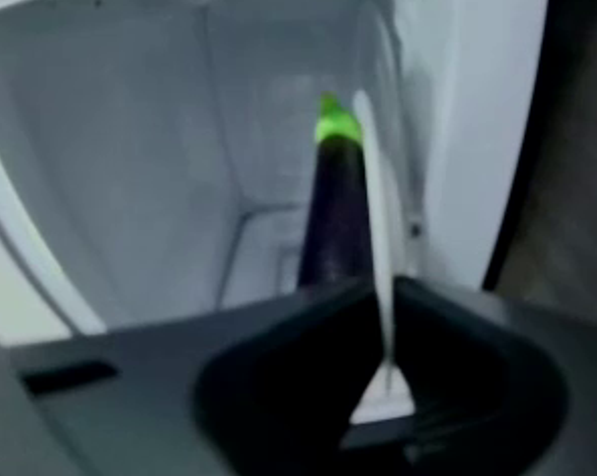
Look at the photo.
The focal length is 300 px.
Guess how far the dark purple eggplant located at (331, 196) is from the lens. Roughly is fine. About 13 cm.
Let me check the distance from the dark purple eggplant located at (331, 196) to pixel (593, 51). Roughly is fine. About 11 cm.
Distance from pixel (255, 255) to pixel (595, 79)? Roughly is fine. About 36 cm.
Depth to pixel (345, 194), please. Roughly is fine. About 13 cm.
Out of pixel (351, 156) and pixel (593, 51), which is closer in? Pixel (593, 51).
